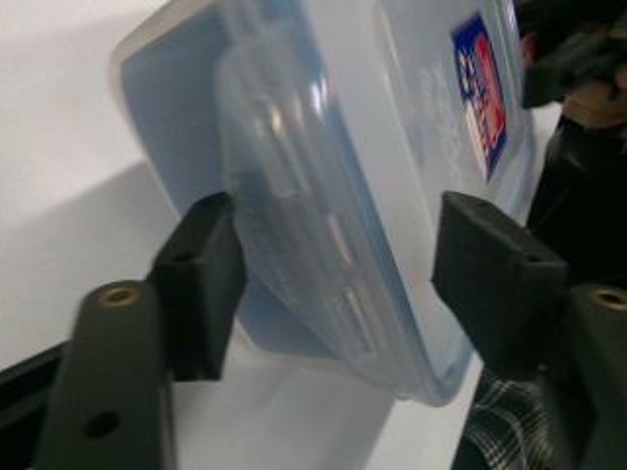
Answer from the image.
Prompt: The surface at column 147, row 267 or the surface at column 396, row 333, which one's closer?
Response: the surface at column 396, row 333

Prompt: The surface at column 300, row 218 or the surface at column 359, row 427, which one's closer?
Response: the surface at column 300, row 218

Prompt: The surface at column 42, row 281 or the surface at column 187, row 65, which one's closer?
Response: the surface at column 187, row 65

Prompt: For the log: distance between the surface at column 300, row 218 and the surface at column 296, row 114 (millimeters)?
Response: 23 millimeters

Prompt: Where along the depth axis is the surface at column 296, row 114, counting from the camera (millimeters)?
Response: 85 millimeters

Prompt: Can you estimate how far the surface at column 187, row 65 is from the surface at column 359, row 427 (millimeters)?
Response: 138 millimeters

